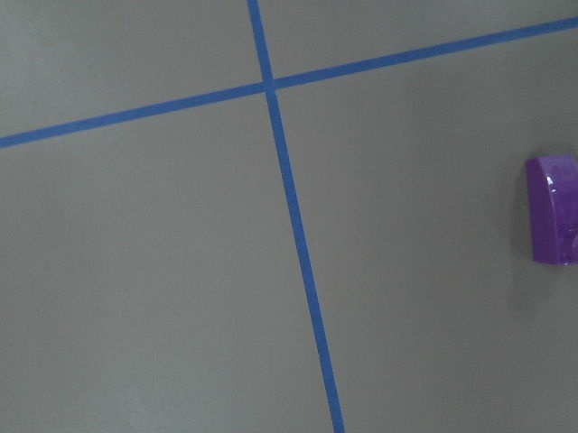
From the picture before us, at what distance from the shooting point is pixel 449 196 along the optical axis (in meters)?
0.391

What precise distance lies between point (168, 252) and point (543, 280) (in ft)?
1.148

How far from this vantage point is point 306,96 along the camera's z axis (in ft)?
1.291

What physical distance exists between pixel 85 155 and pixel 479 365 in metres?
0.417

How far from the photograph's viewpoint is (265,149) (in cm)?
39.4

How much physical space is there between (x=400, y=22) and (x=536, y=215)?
0.217 m

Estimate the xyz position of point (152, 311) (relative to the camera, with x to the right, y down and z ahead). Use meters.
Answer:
(-0.129, 0.087, 0.394)

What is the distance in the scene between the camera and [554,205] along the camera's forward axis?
36.0 cm

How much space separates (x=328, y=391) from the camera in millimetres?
391

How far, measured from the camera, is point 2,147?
0.398m

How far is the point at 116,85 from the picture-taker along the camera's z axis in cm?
39.7

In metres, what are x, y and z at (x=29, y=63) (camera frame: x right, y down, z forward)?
(-0.248, -0.148, 0.399)

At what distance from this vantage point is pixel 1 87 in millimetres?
399

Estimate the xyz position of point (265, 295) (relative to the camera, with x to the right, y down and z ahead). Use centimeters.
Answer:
(-2.2, 7.2, 39.2)

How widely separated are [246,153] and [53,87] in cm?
19.4

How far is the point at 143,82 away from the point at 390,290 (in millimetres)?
304

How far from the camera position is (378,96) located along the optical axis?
392mm

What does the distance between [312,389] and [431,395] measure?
110 mm
